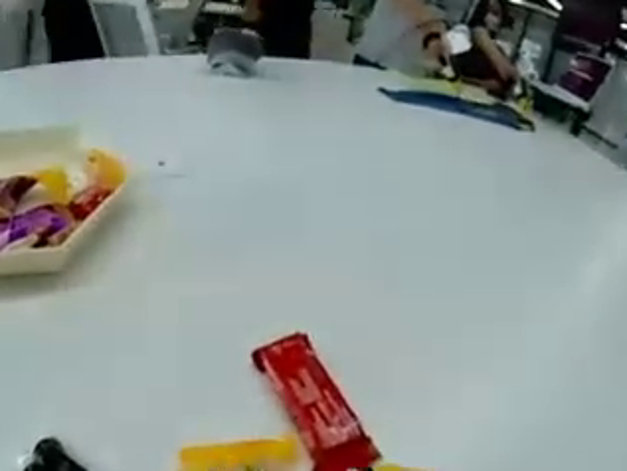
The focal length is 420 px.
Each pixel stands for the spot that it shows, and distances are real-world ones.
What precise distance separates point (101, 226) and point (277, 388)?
186 millimetres

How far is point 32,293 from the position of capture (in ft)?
0.712

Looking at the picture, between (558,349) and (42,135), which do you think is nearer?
(558,349)

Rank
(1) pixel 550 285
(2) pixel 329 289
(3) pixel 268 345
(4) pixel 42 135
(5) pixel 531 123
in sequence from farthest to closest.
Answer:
1. (5) pixel 531 123
2. (1) pixel 550 285
3. (4) pixel 42 135
4. (2) pixel 329 289
5. (3) pixel 268 345

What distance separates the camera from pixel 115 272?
0.828 ft

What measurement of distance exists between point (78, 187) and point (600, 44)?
191.3cm

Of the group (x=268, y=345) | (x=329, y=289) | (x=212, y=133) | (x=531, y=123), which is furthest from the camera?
(x=531, y=123)

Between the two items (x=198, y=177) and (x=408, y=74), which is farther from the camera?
(x=408, y=74)

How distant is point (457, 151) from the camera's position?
26.00 inches

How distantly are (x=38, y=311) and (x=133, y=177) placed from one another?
7.21 inches

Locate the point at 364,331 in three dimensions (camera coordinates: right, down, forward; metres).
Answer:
(0.033, 0.060, 0.260)

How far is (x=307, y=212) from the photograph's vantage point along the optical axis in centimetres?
37.2

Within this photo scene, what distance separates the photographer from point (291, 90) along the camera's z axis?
74.9 centimetres

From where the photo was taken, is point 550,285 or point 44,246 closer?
point 44,246

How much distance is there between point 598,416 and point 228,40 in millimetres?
795

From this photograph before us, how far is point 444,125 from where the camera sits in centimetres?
80.2

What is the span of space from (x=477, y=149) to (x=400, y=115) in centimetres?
15.9

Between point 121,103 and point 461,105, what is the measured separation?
82.6 cm

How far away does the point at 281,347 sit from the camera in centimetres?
21.7

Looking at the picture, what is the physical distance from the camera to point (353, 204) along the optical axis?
40.2cm

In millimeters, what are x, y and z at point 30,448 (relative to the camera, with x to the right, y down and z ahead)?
(-128, 94, 140)

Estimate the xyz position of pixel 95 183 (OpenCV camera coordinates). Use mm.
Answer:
(-169, -44, 297)

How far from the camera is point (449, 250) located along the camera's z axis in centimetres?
37.4
